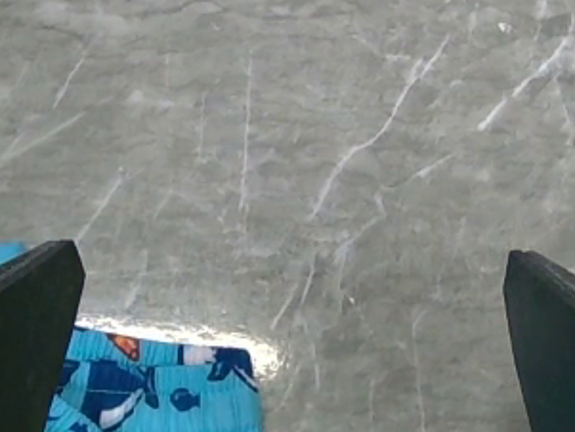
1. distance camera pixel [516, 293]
14.1 cm
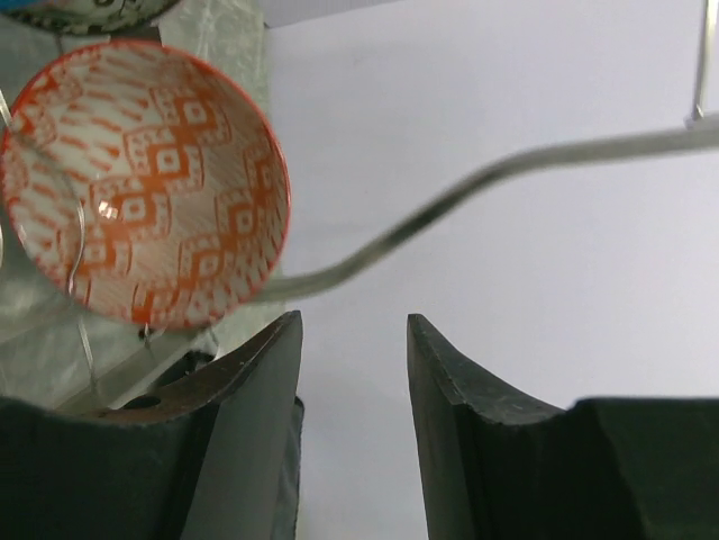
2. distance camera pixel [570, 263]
49.0 cm
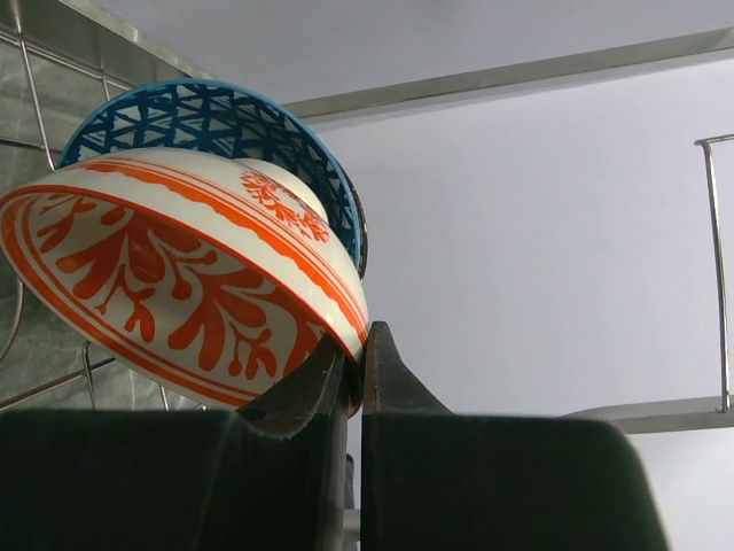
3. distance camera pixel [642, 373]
60.9 cm
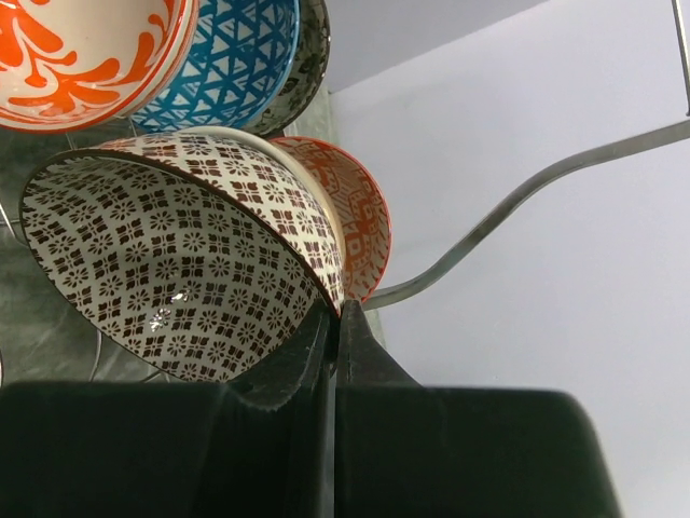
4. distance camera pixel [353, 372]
8.3 cm
